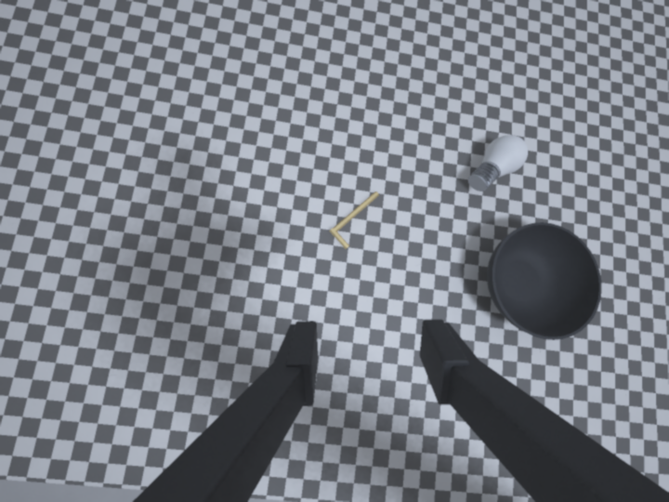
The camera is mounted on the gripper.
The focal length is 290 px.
1. Next target the bulb at column 499, row 161: what gripper-frame move gets the fingertips there? No need to be exact.
7 in right, 2 in up and 11 in forward.
2. side-to-side offset of the bowl at column 544, row 281 from fingertips
No need to be exact.
10 in right.
3. Looking at the wrist camera feed, what's the up/down separation between the spot at column 465, row 99 and the gripper's pointing line? No need to be exact.
5 in up.
4. teleop check: sideways distance from claw to the spot at column 164, row 134? No need to be exact.
9 in left.
5. what's the side-to-side gap from the fingers to the spot at column 555, row 204
No need to be exact.
11 in right.
6. Determine how far the end effector tips are from the hex key at column 350, row 217. No need to be exact.
About 10 in.
